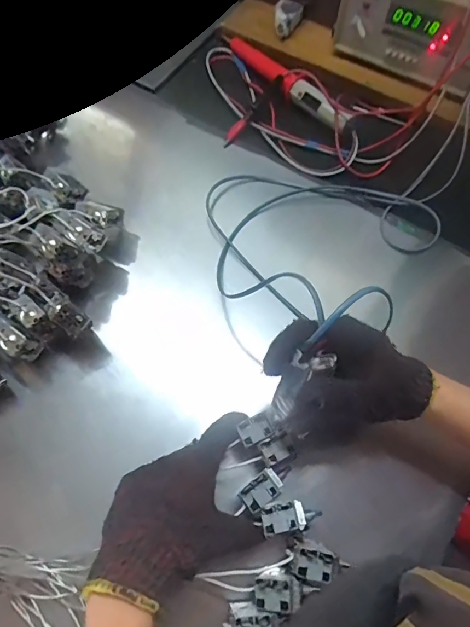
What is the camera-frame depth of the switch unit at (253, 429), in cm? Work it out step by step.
Edge pixels: (240, 439), (273, 420)
Real size parallel to the image plane ≈ 3.5 cm
Size in pixels = √((273 - 240)² + (439 - 420)²) = 38 px
Focal length ≈ 430 px
Distance from the camera = focal length × real size / size in pixels = 430 × 3.5 / 38 = 39.6 cm
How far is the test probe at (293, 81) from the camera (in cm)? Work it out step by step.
Edge pixels: (229, 42), (346, 125)
Real size parallel to the image plane ≈ 21.7 cm
Size in pixels = √((346 - 229)² + (125 - 42)²) = 143 px
Distance from the camera = focal length × real size / size in pixels = 430 × 21.7 / 143 = 65.3 cm
